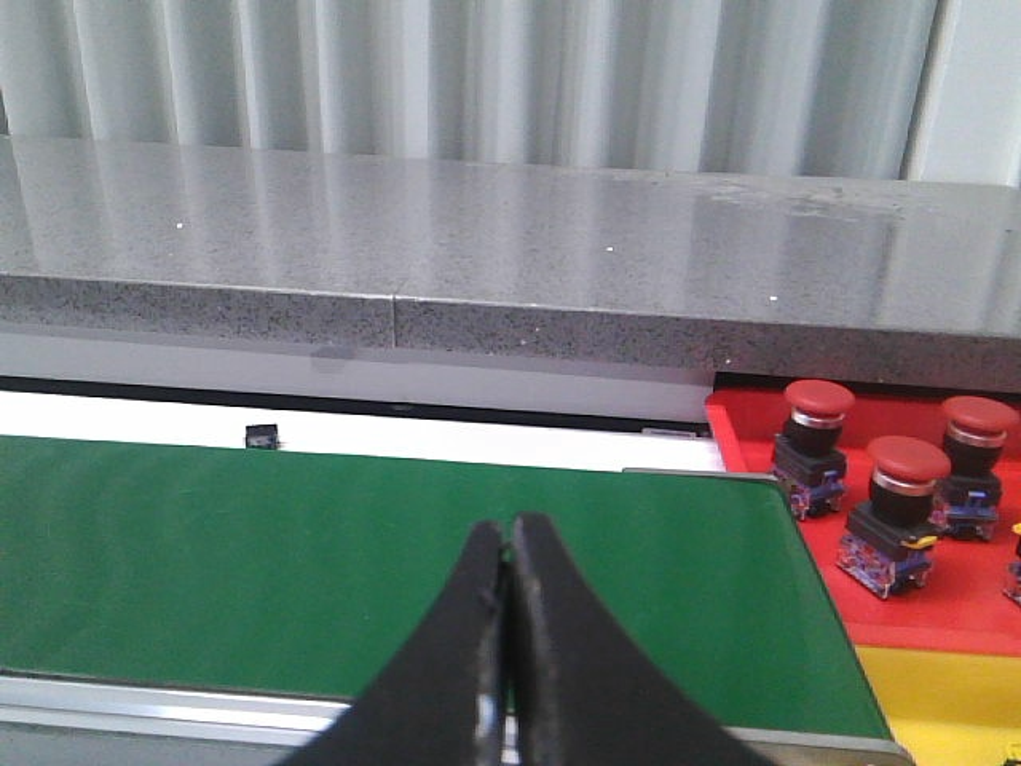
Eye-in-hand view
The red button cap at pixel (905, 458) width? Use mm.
34mm
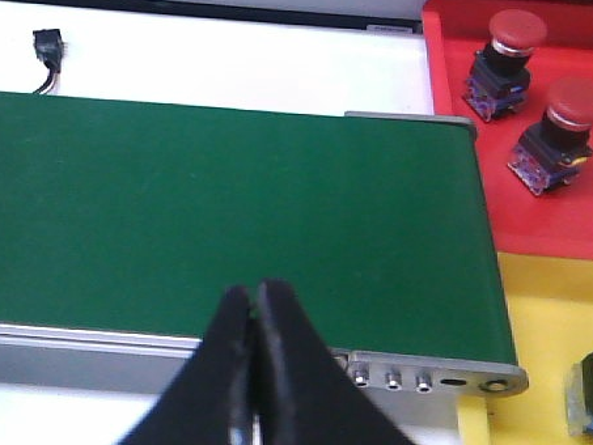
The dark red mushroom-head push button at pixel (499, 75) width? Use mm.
38mm
